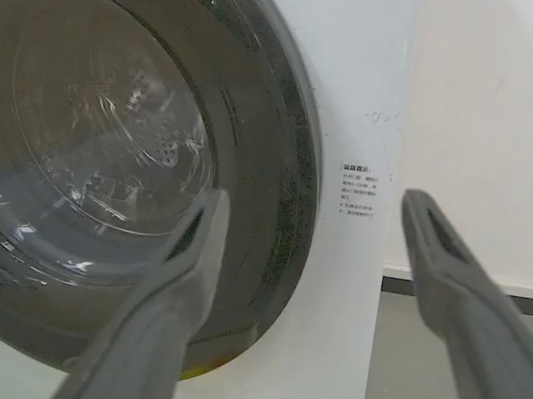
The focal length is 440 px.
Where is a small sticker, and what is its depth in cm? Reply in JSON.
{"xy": [358, 180], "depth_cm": 36.6}
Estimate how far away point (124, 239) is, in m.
0.488
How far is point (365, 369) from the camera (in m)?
0.439
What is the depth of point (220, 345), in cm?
40.6
